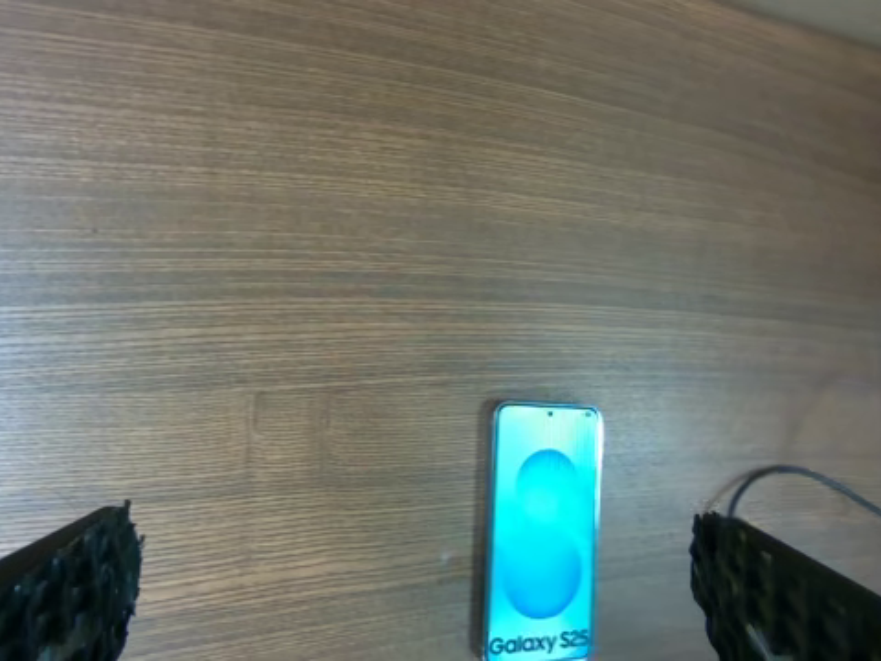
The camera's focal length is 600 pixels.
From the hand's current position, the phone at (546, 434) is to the right.
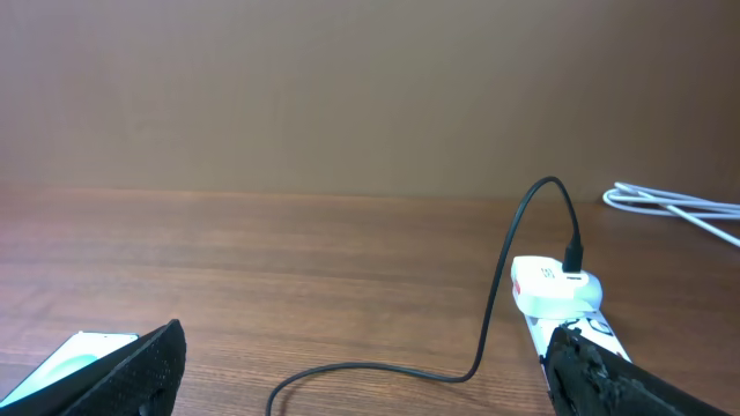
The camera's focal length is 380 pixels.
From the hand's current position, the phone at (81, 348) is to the left.
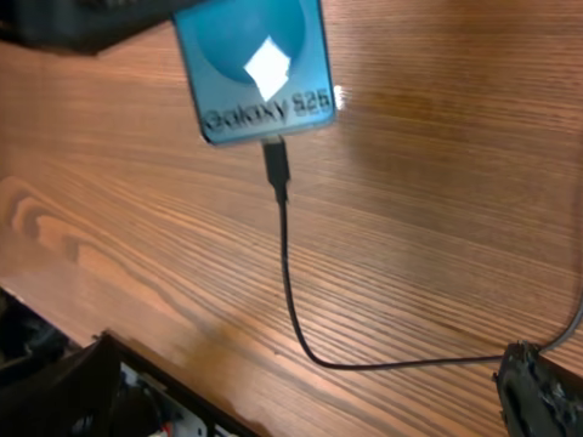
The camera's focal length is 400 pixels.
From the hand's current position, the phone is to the left.
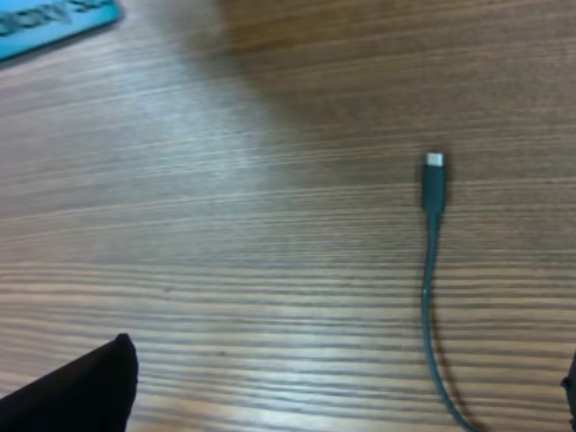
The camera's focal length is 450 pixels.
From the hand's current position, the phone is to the left.
